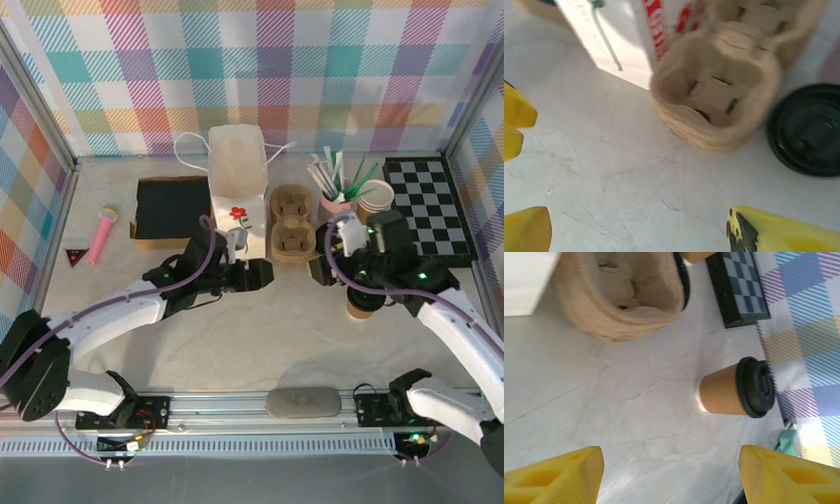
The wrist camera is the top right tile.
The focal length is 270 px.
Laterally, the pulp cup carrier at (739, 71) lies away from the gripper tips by 0.104 m right.
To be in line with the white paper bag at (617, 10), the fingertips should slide 0.017 m left.
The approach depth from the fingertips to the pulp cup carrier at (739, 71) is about 0.195 m.
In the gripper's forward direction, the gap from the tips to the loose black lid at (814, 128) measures 0.167 m.
